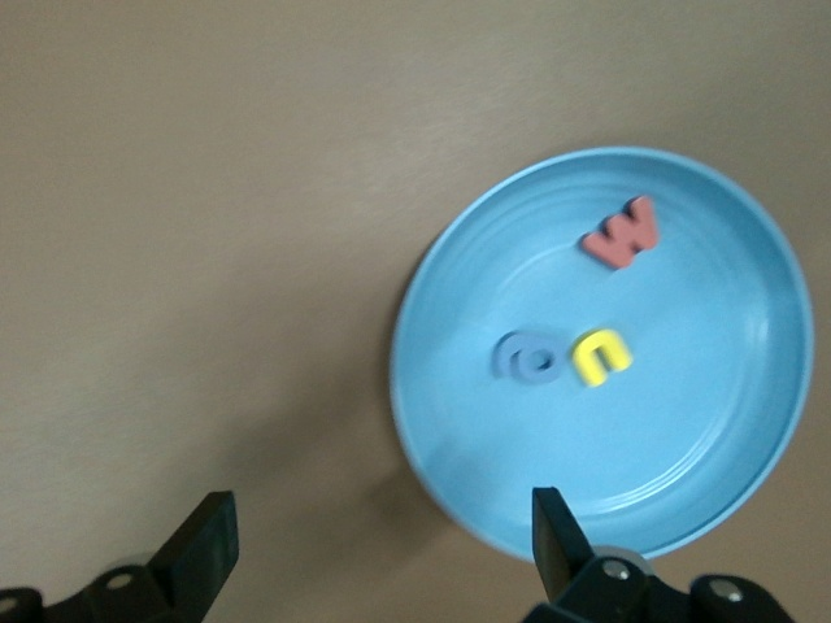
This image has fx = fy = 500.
**Question:** Suppose the blue-grey curled letter at <529, 357> stays put and the gripper edges left from the camera's view. Does the gap between them shrink?
**Answer:** no

**Question:** Where should a robot be, right or left of the yellow u-shaped letter at <588, 357>, to push it away from the side edge of the picture it's nearest?
**Answer:** right

**Question:** From the camera's perspective, should a hand pushing the blue-grey curled letter at <529, 357> sideways away from the gripper start on its right or left side?
**Answer:** left

